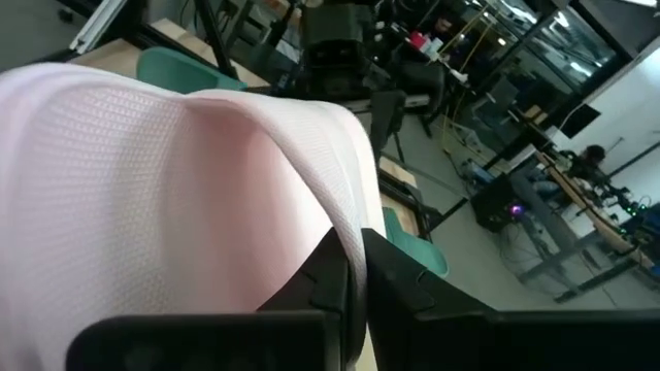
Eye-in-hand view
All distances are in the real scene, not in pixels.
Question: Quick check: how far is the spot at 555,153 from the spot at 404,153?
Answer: about 5.4 ft

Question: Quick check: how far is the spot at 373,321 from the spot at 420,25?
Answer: about 15.5 ft

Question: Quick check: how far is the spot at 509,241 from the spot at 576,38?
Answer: about 8.9 ft

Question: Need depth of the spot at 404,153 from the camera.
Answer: about 12.1 ft

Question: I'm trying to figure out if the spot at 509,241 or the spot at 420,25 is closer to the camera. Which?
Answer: the spot at 509,241

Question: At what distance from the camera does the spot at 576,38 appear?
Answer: about 13.3 ft

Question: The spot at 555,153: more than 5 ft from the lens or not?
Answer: yes

